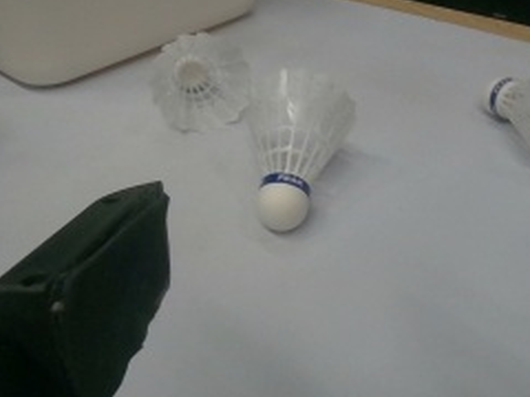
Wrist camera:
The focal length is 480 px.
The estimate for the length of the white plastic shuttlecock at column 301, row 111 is 72 millimetres.
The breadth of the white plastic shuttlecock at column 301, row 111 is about 45 millimetres.
